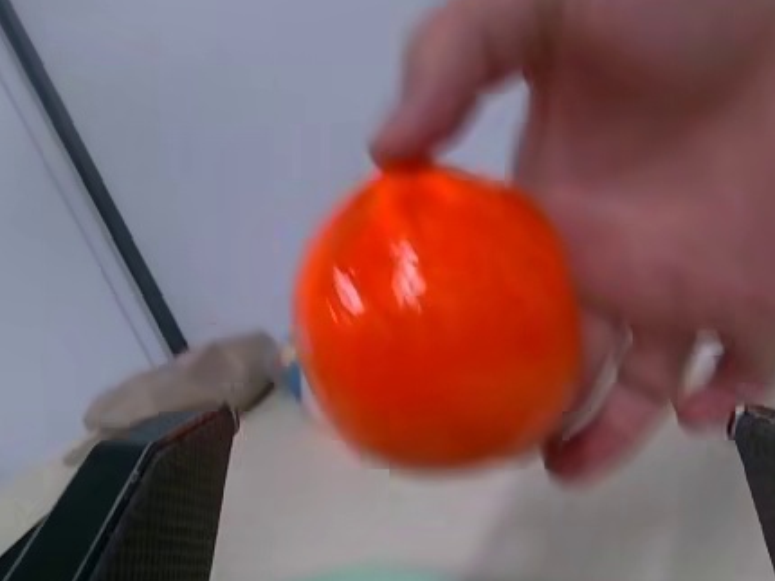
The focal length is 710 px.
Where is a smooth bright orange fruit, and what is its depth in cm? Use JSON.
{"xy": [435, 316], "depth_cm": 12.3}
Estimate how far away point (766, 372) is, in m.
0.164
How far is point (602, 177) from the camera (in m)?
0.153
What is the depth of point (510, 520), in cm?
37.3
